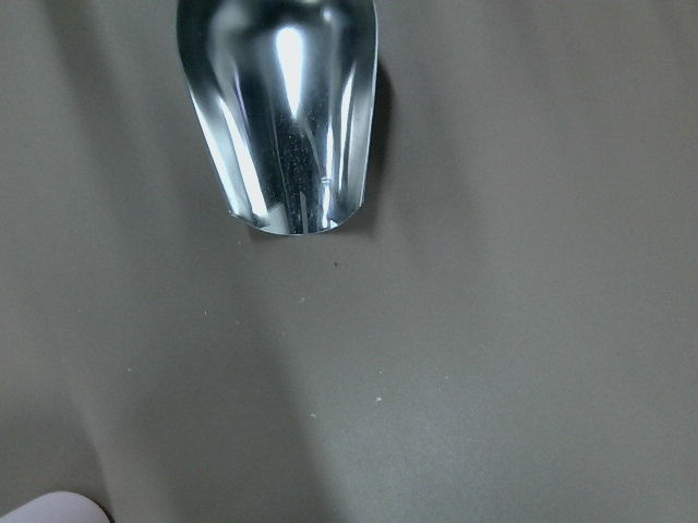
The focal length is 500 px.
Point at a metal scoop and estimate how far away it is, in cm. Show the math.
Location: (279, 71)
Edge pixels: (199, 117), (371, 117)
Size in the image = 371 − 199 = 172 px
True size ≈ 8.7 cm
Depth = focal length × true size ÷ size in the image = 500 × 8.7 ÷ 172 = 25.3 cm
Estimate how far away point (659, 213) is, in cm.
28.0
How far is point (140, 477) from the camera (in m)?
0.289
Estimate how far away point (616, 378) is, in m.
0.283
